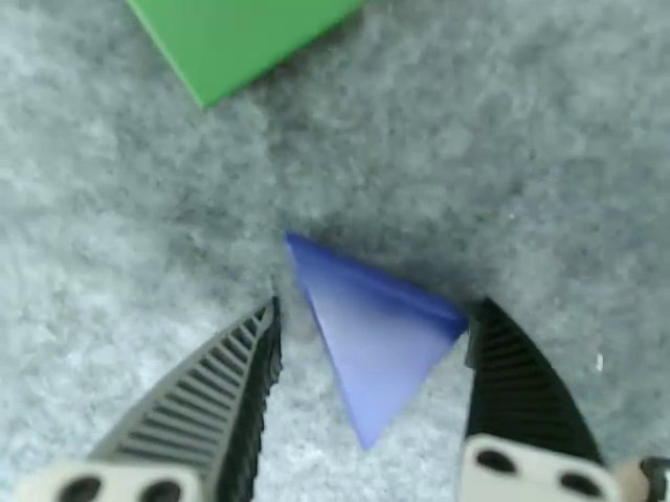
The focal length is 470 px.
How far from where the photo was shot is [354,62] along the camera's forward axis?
9.3 centimetres

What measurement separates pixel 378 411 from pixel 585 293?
0.059m

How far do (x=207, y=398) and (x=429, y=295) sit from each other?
55 millimetres

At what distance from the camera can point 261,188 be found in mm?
103

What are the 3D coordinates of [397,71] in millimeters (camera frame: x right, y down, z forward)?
(12, -37, 94)

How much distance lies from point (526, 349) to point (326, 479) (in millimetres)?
76

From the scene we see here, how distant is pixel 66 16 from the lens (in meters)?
0.089

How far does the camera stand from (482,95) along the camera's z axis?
9.6 cm

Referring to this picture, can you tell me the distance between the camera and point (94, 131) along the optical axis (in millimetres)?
98

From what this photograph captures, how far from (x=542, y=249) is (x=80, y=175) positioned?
0.105m

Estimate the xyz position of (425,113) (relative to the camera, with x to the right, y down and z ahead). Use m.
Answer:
(0.019, -0.029, 0.098)

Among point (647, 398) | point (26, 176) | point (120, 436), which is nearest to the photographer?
point (120, 436)

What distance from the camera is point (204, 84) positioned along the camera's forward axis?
8.5 cm

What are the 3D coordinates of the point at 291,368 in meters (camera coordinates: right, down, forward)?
(-0.011, 0.029, 0.124)

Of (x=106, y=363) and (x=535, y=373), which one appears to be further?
(x=106, y=363)

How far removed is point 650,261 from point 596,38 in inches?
2.14

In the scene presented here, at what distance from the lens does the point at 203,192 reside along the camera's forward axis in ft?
0.340

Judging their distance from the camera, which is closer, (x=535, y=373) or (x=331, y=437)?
(x=535, y=373)

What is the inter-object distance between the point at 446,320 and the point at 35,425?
11.4cm

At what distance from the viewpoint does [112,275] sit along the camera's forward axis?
0.111 meters

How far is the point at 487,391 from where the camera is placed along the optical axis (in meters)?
0.089

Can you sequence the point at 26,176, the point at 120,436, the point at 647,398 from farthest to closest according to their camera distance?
the point at 647,398, the point at 26,176, the point at 120,436
